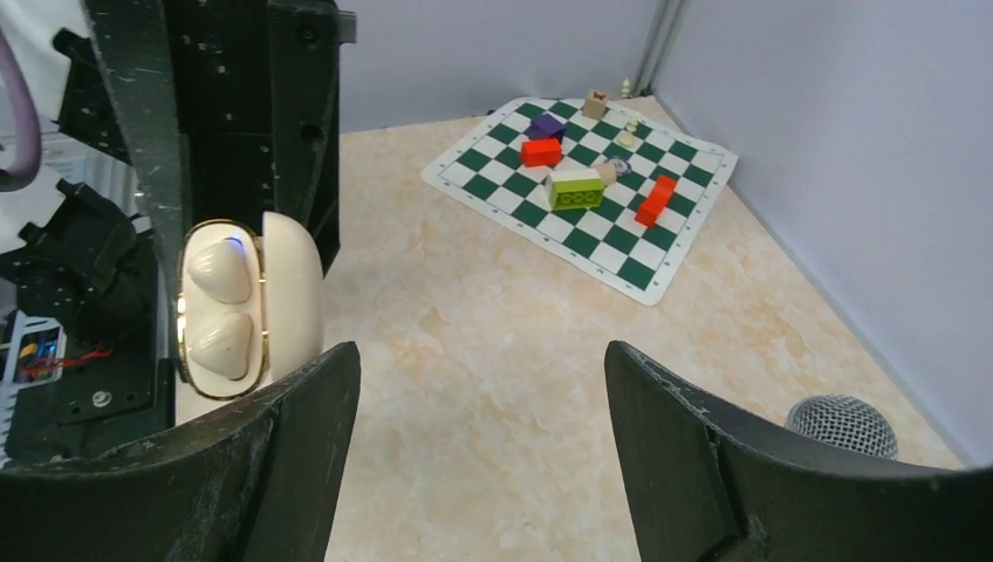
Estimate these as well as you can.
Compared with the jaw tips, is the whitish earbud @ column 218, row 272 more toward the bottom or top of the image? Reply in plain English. The whitish earbud @ column 218, row 272 is closer to the top edge than the jaw tips.
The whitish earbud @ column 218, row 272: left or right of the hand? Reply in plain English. Should be left.
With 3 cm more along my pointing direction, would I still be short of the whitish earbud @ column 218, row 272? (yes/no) no
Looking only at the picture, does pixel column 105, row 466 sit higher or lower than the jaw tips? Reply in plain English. In the picture, pixel column 105, row 466 appears lower than the jaw tips.
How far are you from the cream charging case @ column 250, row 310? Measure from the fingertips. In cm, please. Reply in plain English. 6.9 cm away.
